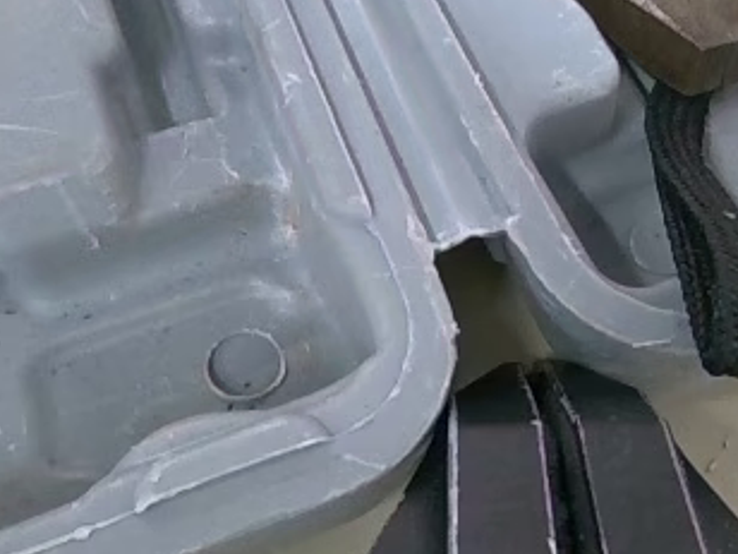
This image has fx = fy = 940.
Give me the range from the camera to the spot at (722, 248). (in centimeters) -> 8.3 centimeters
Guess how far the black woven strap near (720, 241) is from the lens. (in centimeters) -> 8.4 centimeters
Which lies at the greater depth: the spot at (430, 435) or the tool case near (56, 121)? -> the tool case near (56, 121)
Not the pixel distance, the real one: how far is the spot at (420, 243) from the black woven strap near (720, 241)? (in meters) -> 0.028 meters
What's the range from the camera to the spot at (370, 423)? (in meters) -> 0.078 meters
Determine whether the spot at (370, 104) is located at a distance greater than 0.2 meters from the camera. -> no
